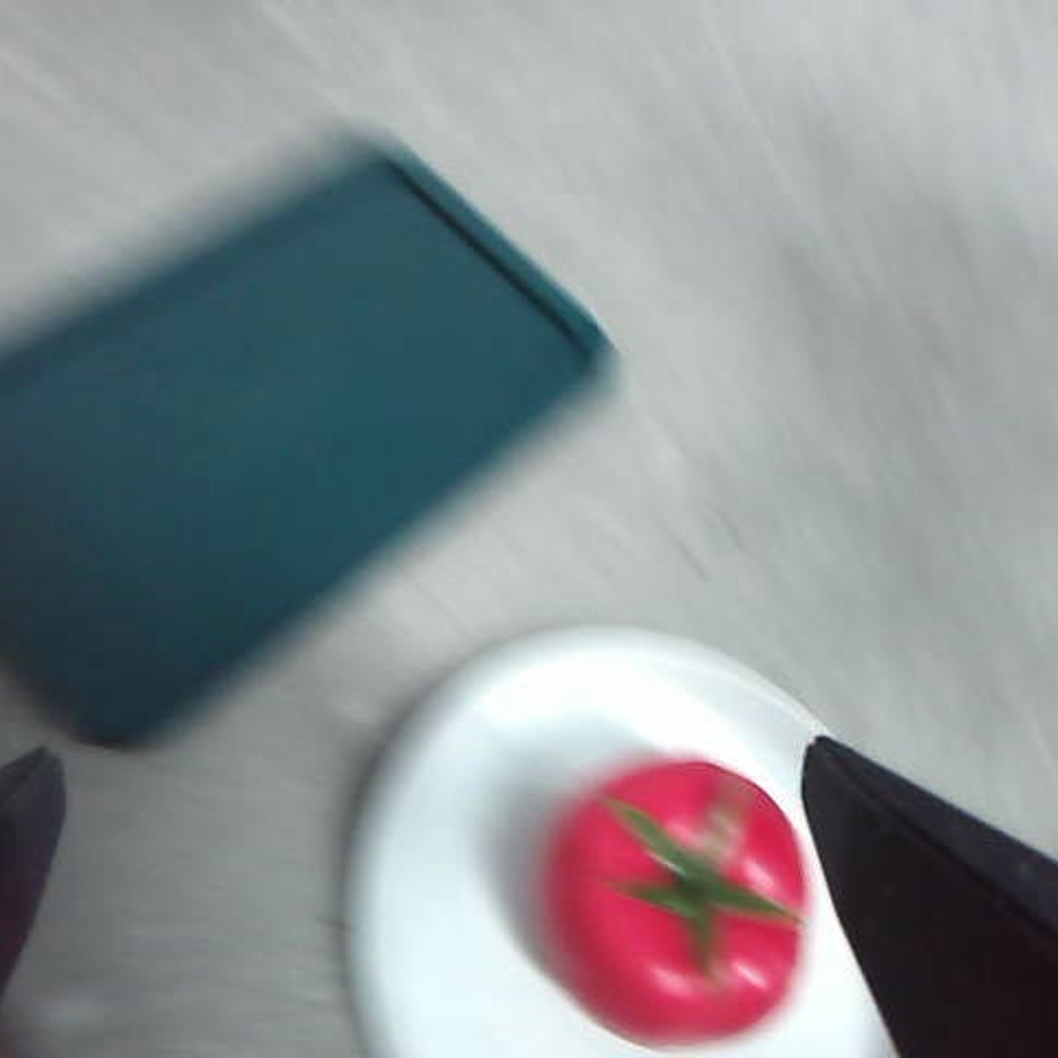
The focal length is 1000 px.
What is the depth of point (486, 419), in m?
0.41
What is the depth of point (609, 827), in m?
0.29
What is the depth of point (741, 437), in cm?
43.4
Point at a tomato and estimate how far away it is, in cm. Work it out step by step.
Position in the image: (673, 887)
Edge pixels: (541, 902), (805, 902)
Apparent size = 805 − 541 = 264 px
Actual size ≈ 7.5 cm
Depth = focal length × actual size ÷ apparent size = 1000 × 7.5 ÷ 264 = 28.4 cm
